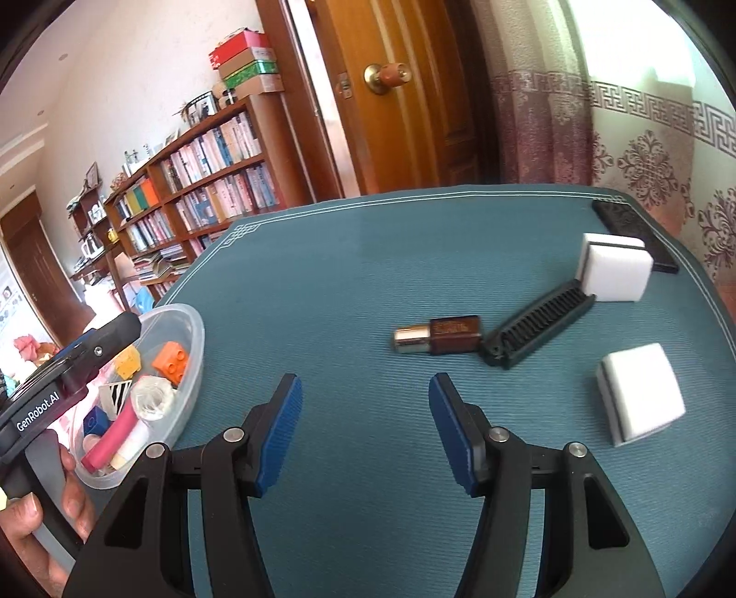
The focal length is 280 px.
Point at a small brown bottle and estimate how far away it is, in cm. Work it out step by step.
Location: (445, 335)
Edge pixels: (436, 318), (438, 354)
Apparent size = √((438 − 436)² + (354 − 318)²) = 36 px
Actual size ≈ 2.4 cm
Depth = focal length × actual size ÷ apparent size = 280 × 2.4 ÷ 36 = 18.7 cm
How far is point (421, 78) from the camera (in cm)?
49.9
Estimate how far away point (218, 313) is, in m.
0.293
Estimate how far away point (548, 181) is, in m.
0.455
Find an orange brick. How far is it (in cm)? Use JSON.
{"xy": [172, 360], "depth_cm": 20.6}
